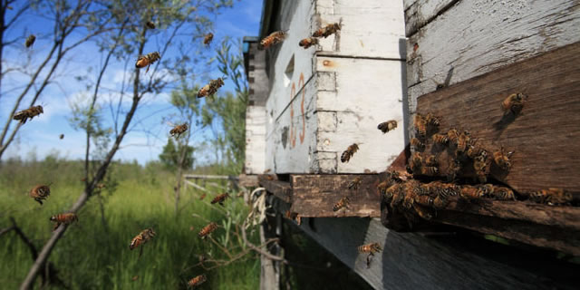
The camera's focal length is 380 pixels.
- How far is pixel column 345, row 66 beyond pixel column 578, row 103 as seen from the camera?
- 50.8 centimetres
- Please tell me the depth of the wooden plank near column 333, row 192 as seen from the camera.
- 75.2 centimetres
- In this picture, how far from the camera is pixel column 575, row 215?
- 33.3 centimetres
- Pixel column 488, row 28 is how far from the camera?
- 48.9 centimetres
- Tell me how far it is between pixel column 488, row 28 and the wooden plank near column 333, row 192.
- 39.6 centimetres
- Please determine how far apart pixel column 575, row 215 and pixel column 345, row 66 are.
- 60.5 centimetres
